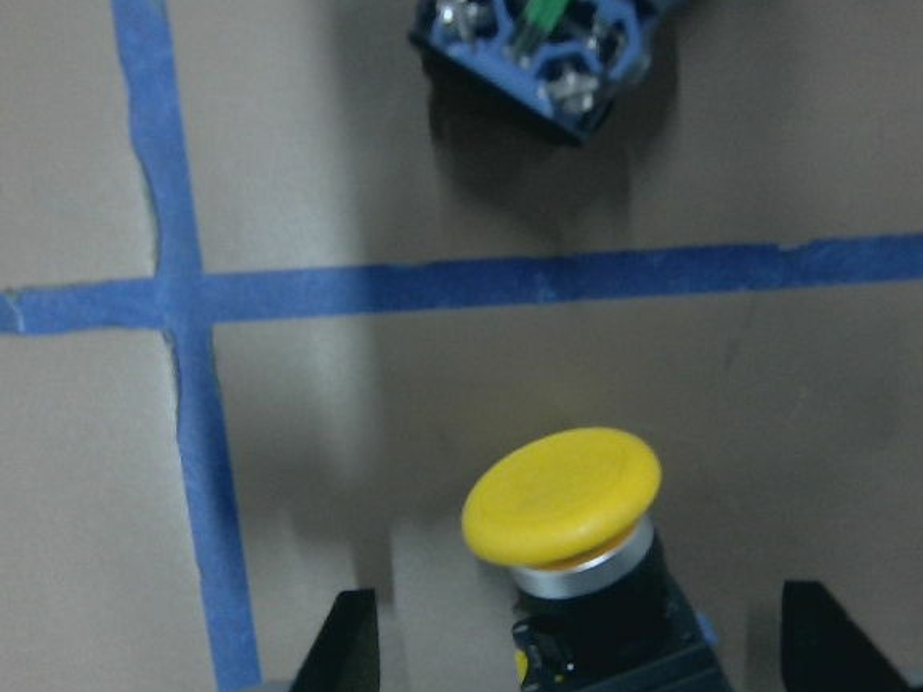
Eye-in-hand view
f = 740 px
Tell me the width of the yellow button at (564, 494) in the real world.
Probably around 0.039 metres.
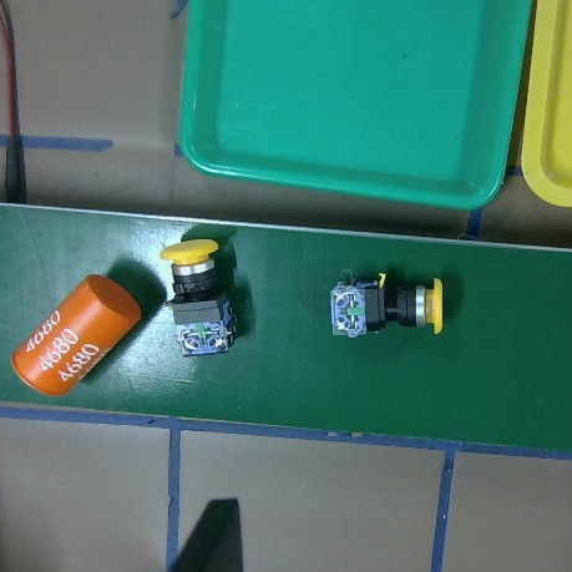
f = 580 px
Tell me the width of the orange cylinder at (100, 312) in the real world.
Probably around 0.045 metres.
